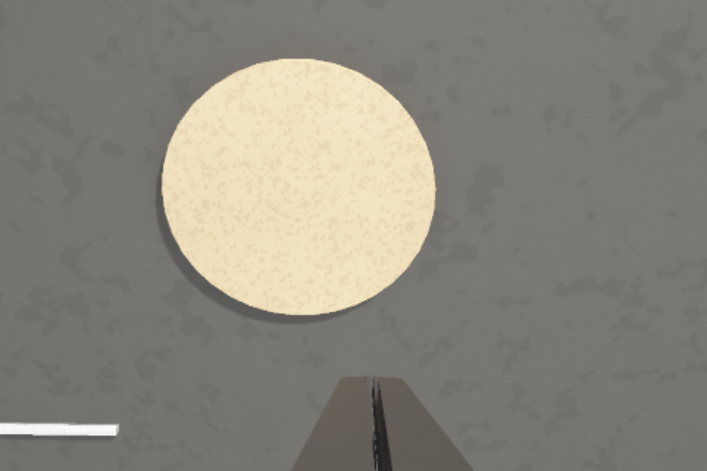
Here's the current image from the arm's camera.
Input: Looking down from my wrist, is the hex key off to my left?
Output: yes
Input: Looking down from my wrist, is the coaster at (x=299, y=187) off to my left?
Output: yes
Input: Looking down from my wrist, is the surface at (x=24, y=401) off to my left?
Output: yes
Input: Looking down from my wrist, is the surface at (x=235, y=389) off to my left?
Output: yes
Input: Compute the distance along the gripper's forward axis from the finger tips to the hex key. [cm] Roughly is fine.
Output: 6
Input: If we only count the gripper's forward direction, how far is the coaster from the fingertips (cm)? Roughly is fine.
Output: 6
